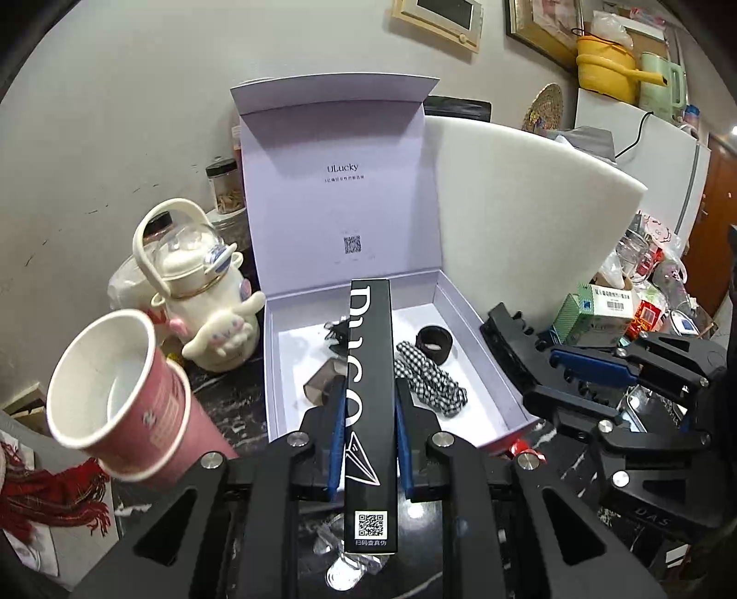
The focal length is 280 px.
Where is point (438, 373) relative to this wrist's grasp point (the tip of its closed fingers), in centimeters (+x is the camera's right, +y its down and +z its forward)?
(6.9, 2.5, 13.3)

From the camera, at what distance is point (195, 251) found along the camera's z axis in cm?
21.9

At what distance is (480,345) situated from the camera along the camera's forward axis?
28.9 cm

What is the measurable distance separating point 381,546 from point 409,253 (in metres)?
0.31

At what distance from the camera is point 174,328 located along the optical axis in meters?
0.23

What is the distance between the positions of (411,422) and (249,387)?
254 millimetres

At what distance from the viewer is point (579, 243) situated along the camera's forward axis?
0.806 ft

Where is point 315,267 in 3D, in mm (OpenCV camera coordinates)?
(-58, -51, 314)

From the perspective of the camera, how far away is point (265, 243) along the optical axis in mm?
293

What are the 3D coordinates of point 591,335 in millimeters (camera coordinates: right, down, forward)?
(301, 31, 292)

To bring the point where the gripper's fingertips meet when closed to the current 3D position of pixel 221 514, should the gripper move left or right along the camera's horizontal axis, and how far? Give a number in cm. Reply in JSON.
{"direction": "left", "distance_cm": 3.6}

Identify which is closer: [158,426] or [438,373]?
[158,426]

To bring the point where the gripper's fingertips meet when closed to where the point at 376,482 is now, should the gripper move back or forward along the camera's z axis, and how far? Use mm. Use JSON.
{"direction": "back", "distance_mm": 46}

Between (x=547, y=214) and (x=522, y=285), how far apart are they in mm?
93

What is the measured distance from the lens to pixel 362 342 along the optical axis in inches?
4.56

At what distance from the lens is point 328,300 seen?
33.6 centimetres

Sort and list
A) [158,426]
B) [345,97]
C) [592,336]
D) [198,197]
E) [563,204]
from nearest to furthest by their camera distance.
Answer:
[158,426]
[563,204]
[345,97]
[592,336]
[198,197]

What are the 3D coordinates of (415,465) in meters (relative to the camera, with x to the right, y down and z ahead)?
(0.014, 0.044, 0.072)

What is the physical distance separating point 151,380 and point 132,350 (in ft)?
0.18

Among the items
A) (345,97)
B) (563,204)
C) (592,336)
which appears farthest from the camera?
(592,336)

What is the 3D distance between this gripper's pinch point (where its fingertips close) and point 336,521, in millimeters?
154

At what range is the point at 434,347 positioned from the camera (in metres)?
0.31

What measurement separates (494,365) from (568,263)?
15.3 centimetres

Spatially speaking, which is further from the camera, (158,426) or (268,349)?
(268,349)

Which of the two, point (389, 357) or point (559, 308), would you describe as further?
point (559, 308)

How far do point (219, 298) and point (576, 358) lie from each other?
28.5 cm

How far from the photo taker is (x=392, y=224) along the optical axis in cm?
32.0
